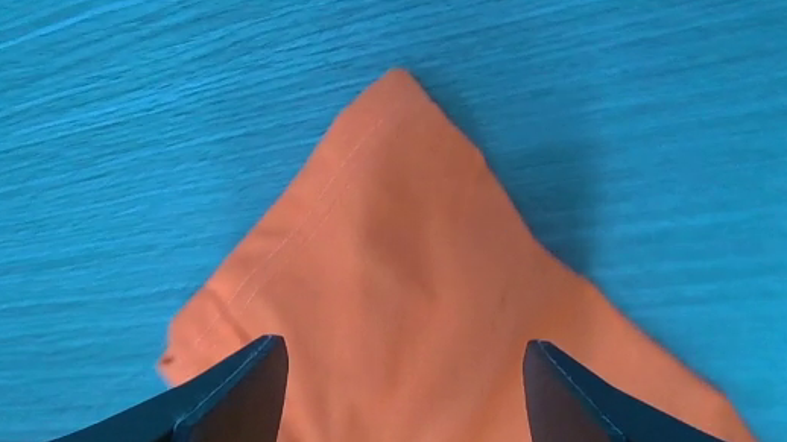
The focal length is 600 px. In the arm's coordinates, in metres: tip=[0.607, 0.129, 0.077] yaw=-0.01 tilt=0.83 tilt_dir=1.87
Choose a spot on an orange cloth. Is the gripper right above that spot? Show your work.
Orange cloth: pixel (398, 271)
Going straight down, the gripper lands at: (452, 318)
Offset right in the image: about -0.019 m
Offset up in the image: about 0.015 m
Image right, in the arm's axes = (cos(yaw), sin(yaw)) = (cos(-0.01), sin(-0.01)) = (1.000, -0.010)
Image up, in the arm's axes = (-sin(yaw), cos(yaw)) = (0.010, 1.000)
Move = offset right * image right + offset up * image up = -0.019 * (1.000, -0.010) + 0.015 * (0.010, 1.000) = (-0.019, 0.015) m
Target = tip + move = (0.607, 0.129) + (-0.019, 0.015) = (0.588, 0.144) m
Length of the move = sqrt((-0.019)^2 + 0.015^2) = 0.024 m
Lined up (within 0.02 m)? 0.024 >= 0.02, so no
